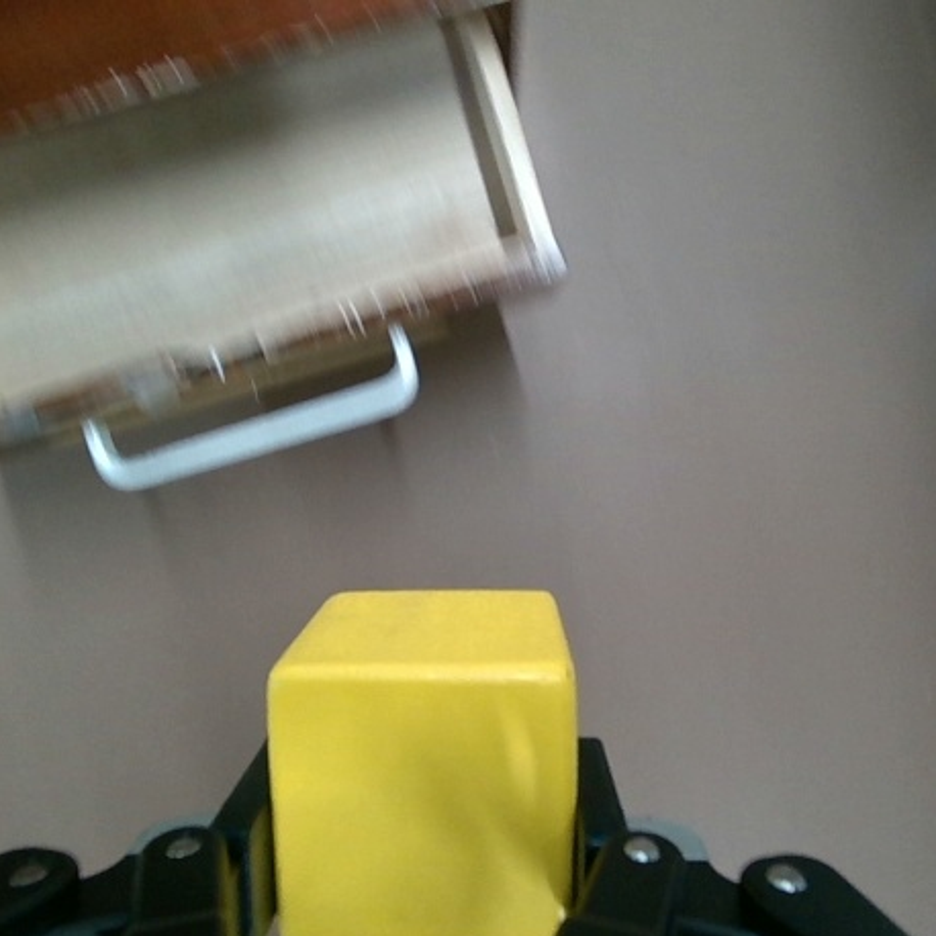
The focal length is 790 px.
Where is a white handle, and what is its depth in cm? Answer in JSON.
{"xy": [375, 399], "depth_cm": 39.2}
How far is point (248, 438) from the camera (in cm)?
39.2
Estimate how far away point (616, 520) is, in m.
0.544
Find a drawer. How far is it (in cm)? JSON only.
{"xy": [180, 254], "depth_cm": 41.6}
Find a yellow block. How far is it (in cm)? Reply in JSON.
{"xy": [419, 706], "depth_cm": 13.1}
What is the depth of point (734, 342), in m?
0.542
